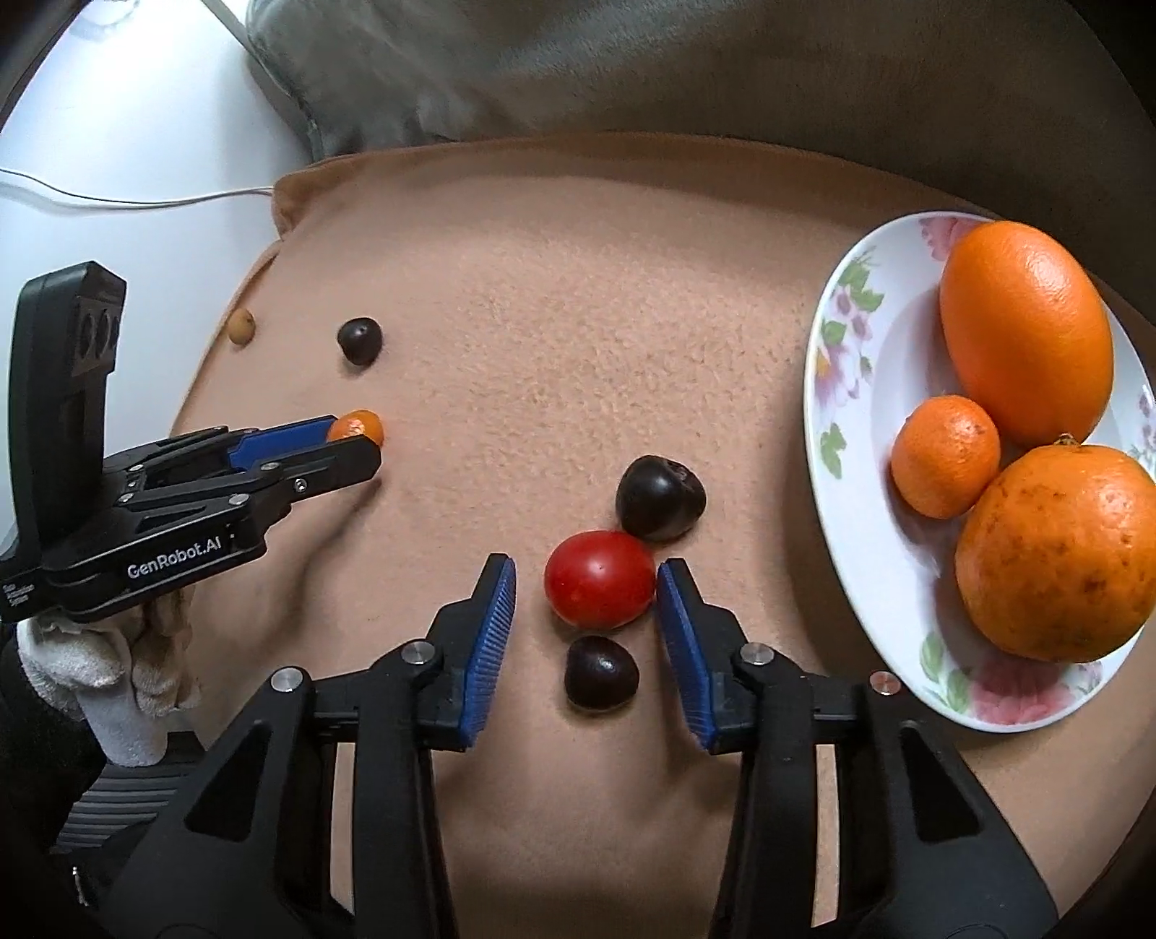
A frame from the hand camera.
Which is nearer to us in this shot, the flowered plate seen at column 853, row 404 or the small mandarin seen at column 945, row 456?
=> the small mandarin
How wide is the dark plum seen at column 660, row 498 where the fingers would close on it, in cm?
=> approximately 2.6 centimetres
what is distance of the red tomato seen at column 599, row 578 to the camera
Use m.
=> approximately 0.115 metres
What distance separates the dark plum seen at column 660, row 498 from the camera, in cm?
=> approximately 12.2 centimetres
